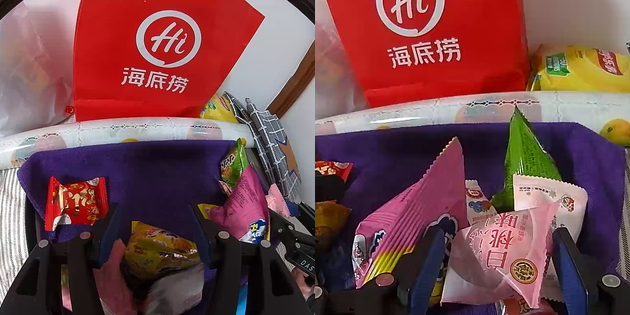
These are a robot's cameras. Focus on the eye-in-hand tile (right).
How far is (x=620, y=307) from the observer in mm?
55

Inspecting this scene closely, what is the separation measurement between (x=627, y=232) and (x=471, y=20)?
23.9 cm

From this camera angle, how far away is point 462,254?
112 millimetres

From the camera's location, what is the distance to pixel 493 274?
103 millimetres

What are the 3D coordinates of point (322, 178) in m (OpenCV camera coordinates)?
(-0.108, 0.013, 0.154)

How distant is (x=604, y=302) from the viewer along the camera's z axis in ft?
0.204

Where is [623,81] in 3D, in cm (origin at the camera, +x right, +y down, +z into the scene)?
(17.9, -9.5, 24.8)

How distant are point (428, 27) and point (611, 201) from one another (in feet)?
0.787

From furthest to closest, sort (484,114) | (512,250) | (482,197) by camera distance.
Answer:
(484,114) > (482,197) > (512,250)

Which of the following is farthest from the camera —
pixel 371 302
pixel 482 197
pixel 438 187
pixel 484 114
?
pixel 484 114

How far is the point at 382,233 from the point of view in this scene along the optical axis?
0.397 feet

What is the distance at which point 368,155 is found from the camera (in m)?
0.267

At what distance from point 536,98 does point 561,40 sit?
0.509ft

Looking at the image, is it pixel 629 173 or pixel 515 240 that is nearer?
pixel 515 240

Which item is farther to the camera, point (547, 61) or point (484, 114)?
point (547, 61)

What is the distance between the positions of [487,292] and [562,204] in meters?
0.073

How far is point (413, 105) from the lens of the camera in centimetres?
26.5

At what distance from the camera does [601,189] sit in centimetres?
15.9

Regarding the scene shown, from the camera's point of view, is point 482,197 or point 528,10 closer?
point 482,197

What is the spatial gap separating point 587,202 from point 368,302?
5.67 inches

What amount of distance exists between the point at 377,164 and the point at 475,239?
0.186 m

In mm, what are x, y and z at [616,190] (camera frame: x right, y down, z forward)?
(111, 25, 168)

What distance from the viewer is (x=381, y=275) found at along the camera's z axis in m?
0.078
